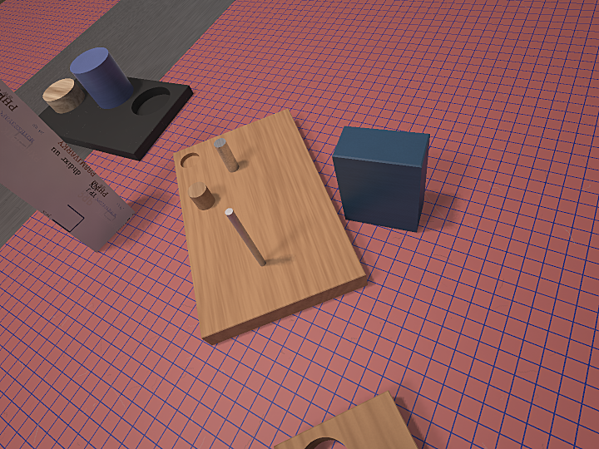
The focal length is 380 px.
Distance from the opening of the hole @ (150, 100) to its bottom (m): 0.01
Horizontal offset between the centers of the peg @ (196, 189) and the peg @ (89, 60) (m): 0.22
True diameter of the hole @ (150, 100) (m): 0.04
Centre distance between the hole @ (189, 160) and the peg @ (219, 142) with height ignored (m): 0.04
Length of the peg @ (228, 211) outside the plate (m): 0.06
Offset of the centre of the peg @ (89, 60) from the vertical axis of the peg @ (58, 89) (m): 0.06
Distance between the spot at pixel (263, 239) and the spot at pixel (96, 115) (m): 0.27
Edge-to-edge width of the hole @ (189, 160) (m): 0.02
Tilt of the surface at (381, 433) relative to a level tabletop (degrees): 0
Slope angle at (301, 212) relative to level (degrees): 0
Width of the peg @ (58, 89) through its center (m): 0.04
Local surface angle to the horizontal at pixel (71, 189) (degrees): 90
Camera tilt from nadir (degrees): 35
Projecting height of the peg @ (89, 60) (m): 0.04
